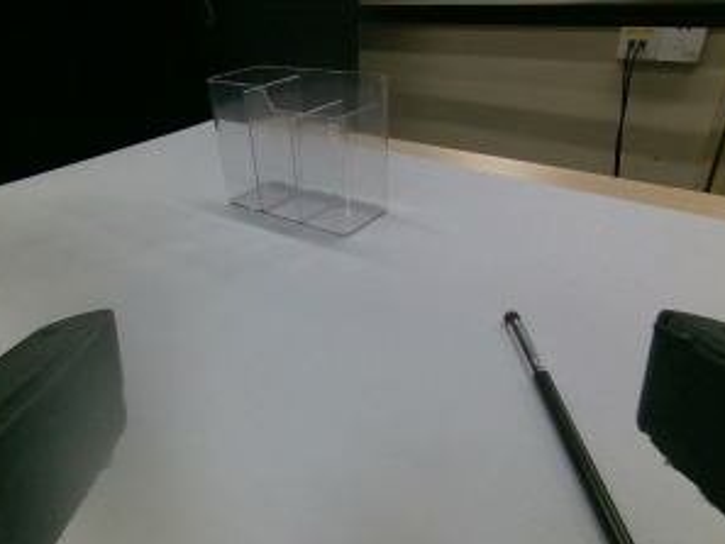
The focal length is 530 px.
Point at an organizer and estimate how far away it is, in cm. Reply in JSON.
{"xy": [299, 115], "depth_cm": 35.1}
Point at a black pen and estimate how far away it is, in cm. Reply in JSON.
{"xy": [560, 418], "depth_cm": 21.6}
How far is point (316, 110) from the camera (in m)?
0.379
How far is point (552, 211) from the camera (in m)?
0.393
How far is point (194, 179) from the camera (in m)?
0.505
